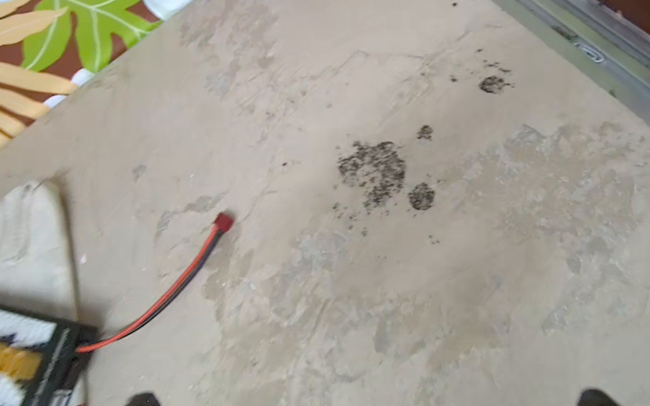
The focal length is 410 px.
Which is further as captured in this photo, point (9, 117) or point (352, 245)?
point (9, 117)

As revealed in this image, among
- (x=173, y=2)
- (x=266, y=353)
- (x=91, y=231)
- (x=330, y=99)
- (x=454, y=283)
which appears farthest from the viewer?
(x=173, y=2)

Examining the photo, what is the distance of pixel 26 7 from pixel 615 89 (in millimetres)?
576

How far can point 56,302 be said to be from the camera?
37.6cm

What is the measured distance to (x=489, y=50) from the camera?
303 millimetres

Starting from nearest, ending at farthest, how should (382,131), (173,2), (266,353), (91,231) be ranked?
(266,353), (382,131), (91,231), (173,2)

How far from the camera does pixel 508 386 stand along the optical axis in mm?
221

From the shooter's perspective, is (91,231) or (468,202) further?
(91,231)

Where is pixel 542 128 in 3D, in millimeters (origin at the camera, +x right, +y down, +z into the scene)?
(147, -47, 264)

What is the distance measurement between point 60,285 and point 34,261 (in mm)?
41

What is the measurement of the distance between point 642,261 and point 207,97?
0.375m

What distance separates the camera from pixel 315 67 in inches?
14.66

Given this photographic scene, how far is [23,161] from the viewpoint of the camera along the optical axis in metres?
0.503

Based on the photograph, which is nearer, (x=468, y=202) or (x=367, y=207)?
(x=468, y=202)

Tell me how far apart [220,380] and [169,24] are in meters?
0.383

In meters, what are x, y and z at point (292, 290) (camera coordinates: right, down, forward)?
(-0.021, 0.056, 0.298)

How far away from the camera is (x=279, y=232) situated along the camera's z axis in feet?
1.053

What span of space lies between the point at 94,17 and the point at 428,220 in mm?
464

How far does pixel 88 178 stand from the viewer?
0.441 meters

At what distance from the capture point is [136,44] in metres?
0.508

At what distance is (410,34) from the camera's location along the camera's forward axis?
342 mm

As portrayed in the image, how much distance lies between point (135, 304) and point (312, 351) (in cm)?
16.2

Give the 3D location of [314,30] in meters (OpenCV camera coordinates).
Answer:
(-0.009, -0.155, 0.392)
